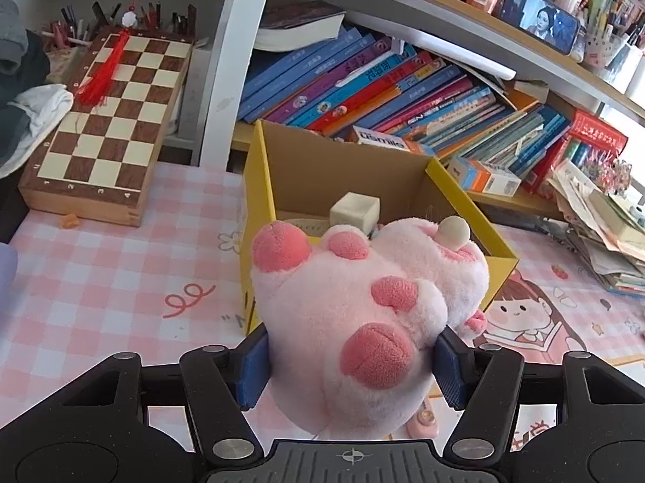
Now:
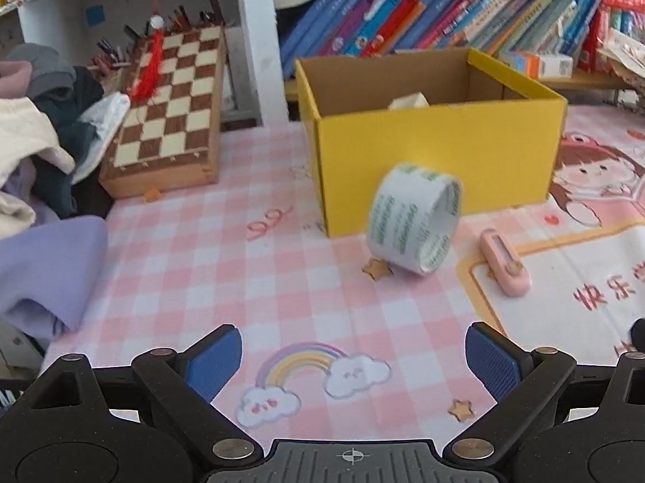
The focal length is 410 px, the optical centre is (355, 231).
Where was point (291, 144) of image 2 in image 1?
[224, 201]
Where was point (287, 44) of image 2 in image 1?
[251, 84]
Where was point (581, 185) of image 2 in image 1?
[499, 325]
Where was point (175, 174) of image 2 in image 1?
[99, 207]
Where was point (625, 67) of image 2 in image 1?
[569, 205]
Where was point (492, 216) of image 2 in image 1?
hidden
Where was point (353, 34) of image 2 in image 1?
[319, 97]
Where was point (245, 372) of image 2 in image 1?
hidden
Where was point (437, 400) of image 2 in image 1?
out of view
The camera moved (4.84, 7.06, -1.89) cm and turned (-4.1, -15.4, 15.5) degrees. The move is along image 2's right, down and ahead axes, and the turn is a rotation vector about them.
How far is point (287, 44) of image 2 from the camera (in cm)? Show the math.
In image 1: (251, 84)
Lens distortion: too large to triangulate
Depth ≈ 61.3 cm
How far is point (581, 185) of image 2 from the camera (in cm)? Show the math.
In image 1: (499, 325)
Lens distortion: too large to triangulate
Depth ≈ 43.5 cm
